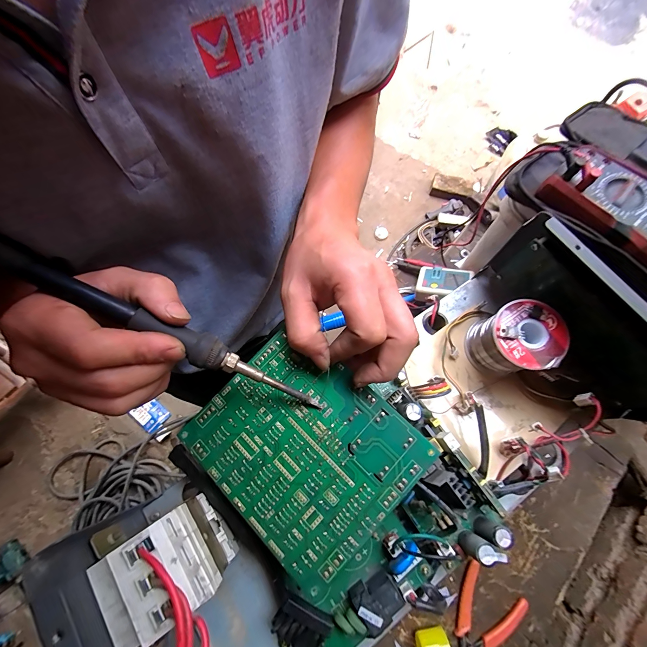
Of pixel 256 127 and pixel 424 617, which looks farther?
pixel 424 617

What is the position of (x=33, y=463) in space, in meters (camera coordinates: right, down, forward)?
(-0.857, 0.416, 0.891)

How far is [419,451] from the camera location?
7.87 inches

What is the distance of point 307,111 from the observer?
0.223 metres

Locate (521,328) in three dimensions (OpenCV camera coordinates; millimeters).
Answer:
(162, 4, 250)

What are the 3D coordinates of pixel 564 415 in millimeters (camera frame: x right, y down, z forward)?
(227, 87, 287)

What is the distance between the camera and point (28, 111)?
0.147 metres

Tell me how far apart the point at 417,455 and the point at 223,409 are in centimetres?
14.0

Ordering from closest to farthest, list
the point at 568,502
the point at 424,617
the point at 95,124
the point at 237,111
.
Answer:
the point at 95,124 < the point at 237,111 < the point at 424,617 < the point at 568,502

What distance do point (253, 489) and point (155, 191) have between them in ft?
0.705

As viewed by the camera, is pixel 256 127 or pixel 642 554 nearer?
pixel 256 127

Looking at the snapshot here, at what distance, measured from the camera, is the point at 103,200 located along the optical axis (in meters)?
0.196

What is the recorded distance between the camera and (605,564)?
504mm

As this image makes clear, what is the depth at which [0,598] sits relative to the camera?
745mm

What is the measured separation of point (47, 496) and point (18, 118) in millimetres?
1145

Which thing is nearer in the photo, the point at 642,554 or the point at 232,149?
the point at 232,149

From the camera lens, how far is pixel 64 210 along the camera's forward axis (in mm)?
196

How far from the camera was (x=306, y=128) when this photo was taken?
233 mm

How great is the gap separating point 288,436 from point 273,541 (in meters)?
0.065

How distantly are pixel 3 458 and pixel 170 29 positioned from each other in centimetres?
121.2

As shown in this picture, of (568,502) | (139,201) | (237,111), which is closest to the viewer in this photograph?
(237,111)

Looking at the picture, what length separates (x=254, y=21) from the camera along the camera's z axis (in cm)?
15.8

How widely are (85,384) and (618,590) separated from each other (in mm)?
758
